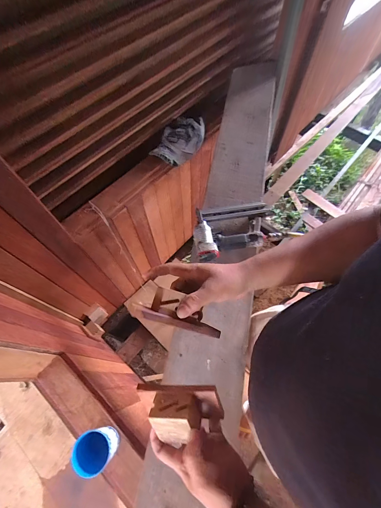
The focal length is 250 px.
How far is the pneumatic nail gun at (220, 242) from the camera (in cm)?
72.4
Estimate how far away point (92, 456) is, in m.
0.474
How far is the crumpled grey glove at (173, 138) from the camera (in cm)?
94.4
